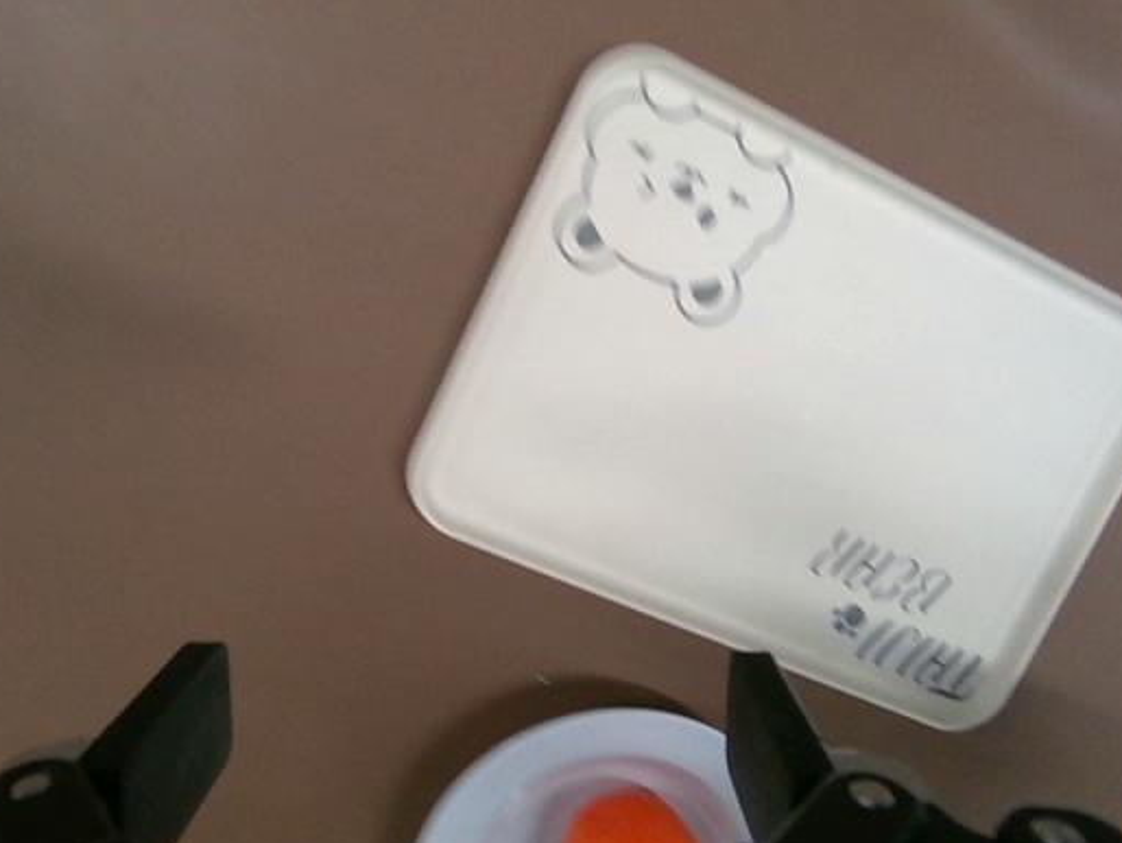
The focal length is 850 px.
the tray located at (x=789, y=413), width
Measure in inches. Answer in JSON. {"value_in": 10.6}
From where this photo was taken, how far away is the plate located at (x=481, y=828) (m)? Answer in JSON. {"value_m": 0.460}
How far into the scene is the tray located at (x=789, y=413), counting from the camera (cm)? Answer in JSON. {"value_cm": 46.0}
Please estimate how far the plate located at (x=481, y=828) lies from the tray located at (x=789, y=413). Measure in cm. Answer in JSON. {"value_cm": 28.2}
